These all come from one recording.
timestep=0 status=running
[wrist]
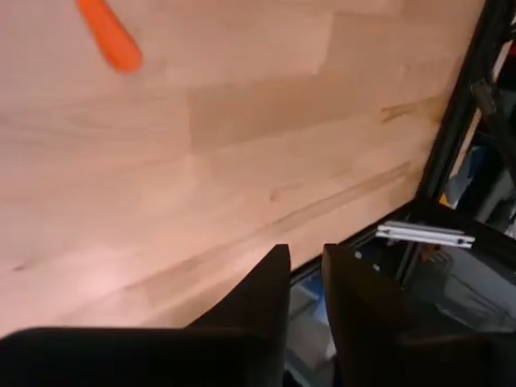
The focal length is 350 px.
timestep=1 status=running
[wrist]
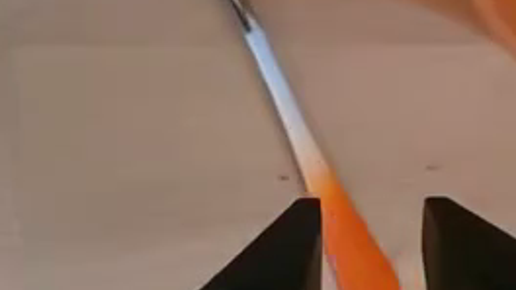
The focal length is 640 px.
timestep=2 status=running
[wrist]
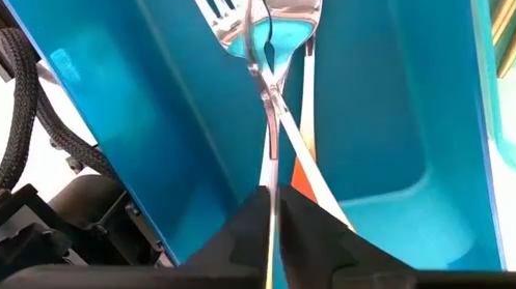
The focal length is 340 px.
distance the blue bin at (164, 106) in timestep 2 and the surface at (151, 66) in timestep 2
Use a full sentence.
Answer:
The distance from the blue bin at (164, 106) in timestep 2 to the surface at (151, 66) in timestep 2 is 2.1 centimeters.
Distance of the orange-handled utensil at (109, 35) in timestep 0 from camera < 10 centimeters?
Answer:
nope
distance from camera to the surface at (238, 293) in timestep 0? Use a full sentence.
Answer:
From where the picture was taken, the surface at (238, 293) in timestep 0 is about 7.1 centimeters away.
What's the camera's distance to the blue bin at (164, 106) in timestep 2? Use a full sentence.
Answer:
The estimated depth of the blue bin at (164, 106) in timestep 2 from the camera is 17.4 centimeters.
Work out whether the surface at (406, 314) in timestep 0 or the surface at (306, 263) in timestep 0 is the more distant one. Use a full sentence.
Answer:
Given the surface at (406, 314) in timestep 0 and the surface at (306, 263) in timestep 0, the farther one from the lens is the surface at (306, 263) in timestep 0.
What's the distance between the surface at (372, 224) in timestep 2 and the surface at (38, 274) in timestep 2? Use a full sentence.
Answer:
The actual distance between the surface at (372, 224) in timestep 2 and the surface at (38, 274) in timestep 2 is close to 18.1 centimeters.
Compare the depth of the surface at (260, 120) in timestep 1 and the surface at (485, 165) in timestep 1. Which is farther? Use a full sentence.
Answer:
Of the surface at (260, 120) in timestep 1 and the surface at (485, 165) in timestep 1, the one sitting further away is the surface at (485, 165) in timestep 1.
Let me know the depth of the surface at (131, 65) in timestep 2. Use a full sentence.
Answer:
The z-distance from the camera to the surface at (131, 65) in timestep 2 is 15.8 centimeters.
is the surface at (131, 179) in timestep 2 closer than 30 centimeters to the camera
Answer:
yep
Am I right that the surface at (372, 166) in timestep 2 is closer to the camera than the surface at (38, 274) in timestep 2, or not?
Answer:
nope
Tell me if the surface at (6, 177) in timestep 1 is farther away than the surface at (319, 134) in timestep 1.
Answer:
nope
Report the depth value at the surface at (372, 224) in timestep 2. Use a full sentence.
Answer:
The surface at (372, 224) in timestep 2 appears at a camera distance of 19.0 centimeters.
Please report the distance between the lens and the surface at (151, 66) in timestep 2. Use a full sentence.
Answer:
The z-distance from the camera to the surface at (151, 66) in timestep 2 is 16.9 centimeters.
